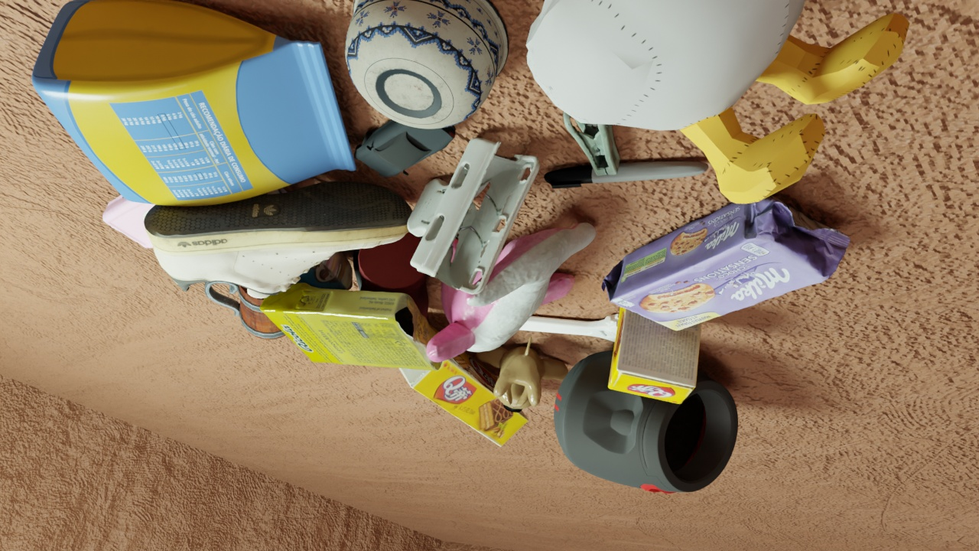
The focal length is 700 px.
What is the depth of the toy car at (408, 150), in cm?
60.5
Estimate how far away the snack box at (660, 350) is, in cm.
75.5
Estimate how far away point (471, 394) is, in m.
0.976
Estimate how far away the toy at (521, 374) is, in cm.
95.0
